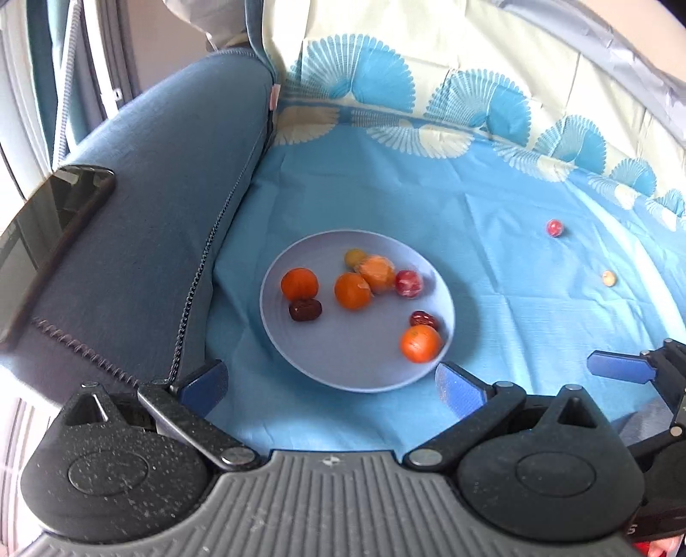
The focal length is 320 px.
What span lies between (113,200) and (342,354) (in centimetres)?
24.2

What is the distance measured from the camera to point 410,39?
0.48 m

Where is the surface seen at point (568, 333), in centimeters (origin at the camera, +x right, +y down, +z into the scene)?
(31.0, 6.3, 33.5)

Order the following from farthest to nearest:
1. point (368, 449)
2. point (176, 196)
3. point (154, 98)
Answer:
1. point (154, 98)
2. point (176, 196)
3. point (368, 449)

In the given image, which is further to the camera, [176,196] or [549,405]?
[176,196]

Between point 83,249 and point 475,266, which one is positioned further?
point 475,266

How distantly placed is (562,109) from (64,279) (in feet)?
3.01

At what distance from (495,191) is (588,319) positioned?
28.5 centimetres

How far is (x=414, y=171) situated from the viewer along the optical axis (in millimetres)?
520

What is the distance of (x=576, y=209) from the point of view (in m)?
0.52

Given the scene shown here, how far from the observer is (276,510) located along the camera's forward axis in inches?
1.76

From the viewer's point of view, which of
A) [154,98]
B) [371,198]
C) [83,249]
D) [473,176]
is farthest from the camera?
[473,176]

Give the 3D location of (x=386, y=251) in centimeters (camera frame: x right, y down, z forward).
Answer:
(6.2, -4.0, 37.1)

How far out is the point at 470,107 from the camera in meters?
0.56

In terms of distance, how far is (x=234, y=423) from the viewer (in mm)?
243

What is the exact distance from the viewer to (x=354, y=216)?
43.4cm

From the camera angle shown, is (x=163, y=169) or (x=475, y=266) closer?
(x=163, y=169)

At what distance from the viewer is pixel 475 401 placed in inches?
3.95

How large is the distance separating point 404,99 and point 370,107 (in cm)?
7.5

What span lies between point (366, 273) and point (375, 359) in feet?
0.30

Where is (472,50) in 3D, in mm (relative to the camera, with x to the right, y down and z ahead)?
(287, -489, 482)

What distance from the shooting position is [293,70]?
529 mm

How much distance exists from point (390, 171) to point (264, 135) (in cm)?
23.9
